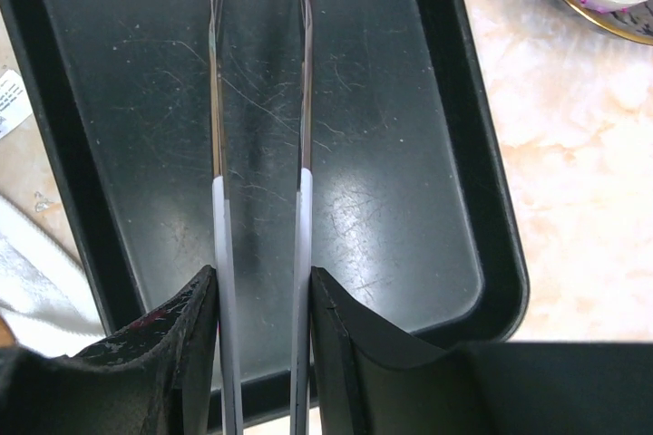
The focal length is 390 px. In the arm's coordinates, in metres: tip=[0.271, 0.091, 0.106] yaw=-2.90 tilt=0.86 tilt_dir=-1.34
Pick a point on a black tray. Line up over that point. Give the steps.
Black tray: at (402, 136)
Where the gripper would land: (267, 251)
Error right in the picture ≈ 0.081 m
Error up in the picture ≈ 0.072 m
Picture right, in the arm's axes = (cos(yaw), sin(yaw)) = (cos(-2.90), sin(-2.90)) = (-0.971, -0.239)
Picture up, in the arm's axes = (-sin(yaw), cos(yaw)) = (0.239, -0.971)
Move = error right × picture right + error up × picture up = 0.081 × (-0.971, -0.239) + 0.072 × (0.239, -0.971) = (-0.061, -0.089) m
Goal = tip + move = (0.271, 0.091) + (-0.061, -0.089) = (0.210, 0.002) m
Distance to move = √((-0.061)² + (-0.089)²) = 0.108 m
Lined up before the move (within 0.02 m)? 0.108 ≥ 0.02, so no
